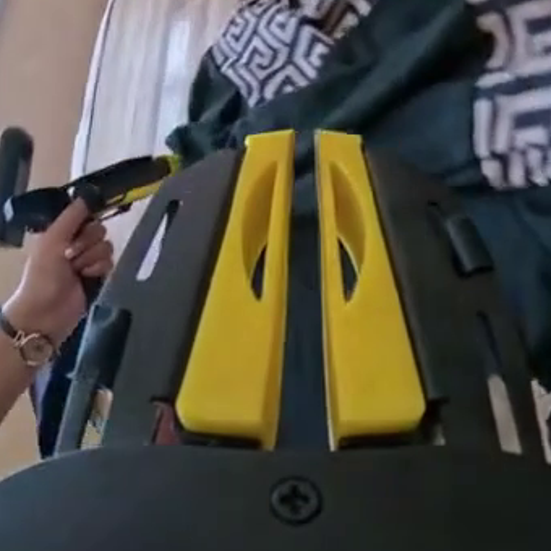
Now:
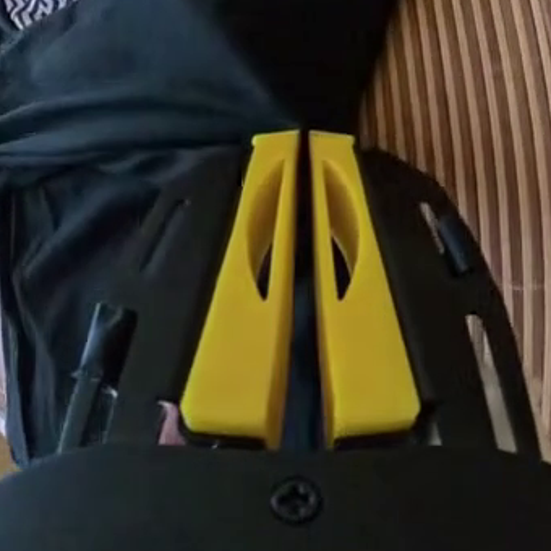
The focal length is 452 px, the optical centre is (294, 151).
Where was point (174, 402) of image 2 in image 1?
on the gripper
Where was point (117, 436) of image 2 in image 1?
on the gripper
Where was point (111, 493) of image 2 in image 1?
on the gripper
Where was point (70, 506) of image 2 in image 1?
on the gripper
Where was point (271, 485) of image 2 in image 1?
on the gripper
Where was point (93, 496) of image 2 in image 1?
on the gripper
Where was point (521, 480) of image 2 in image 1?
on the gripper
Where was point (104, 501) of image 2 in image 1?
on the gripper
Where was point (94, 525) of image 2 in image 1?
on the gripper
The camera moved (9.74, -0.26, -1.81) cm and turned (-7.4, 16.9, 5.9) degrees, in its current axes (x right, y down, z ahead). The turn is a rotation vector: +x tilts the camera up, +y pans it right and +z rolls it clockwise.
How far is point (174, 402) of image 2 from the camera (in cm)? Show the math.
Match in image 1: it moves with the camera, so can't triangulate
Depth by eye ≈ 6.0 cm
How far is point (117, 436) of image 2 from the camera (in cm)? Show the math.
Match in image 1: it moves with the camera, so can't triangulate
Depth by eye ≈ 5.5 cm
